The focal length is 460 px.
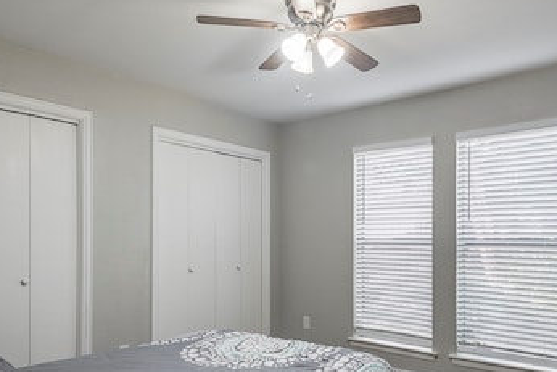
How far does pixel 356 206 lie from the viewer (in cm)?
451

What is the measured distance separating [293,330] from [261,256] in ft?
2.91

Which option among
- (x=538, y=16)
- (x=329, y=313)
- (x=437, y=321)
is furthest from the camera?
(x=329, y=313)

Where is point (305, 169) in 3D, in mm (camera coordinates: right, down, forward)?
(304, -148, 4963)

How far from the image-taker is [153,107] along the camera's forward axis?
4.09 meters

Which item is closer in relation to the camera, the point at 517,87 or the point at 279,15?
the point at 279,15

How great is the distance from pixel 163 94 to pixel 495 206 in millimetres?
2925

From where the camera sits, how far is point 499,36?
291 centimetres

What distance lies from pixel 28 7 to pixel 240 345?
2.25 meters

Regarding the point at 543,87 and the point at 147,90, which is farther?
the point at 147,90

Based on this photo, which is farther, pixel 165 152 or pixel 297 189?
pixel 297 189

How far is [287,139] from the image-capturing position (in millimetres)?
5169

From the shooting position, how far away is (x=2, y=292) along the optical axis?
3.16 meters

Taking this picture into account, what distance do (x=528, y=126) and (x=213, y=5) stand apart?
7.93 feet

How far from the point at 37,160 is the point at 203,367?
2080mm

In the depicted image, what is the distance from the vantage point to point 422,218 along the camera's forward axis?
4.01 meters

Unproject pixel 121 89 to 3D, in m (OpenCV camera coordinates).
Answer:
(-1.22, -0.74, 3.90)

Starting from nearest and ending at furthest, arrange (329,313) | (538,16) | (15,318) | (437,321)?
(538,16) < (15,318) < (437,321) < (329,313)

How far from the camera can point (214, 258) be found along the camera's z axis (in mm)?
4452

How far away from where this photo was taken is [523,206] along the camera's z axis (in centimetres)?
342

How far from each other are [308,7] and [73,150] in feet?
7.46

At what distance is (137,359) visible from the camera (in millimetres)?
2358

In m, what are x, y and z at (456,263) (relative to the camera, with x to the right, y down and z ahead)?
(1.51, 0.66, 3.72)
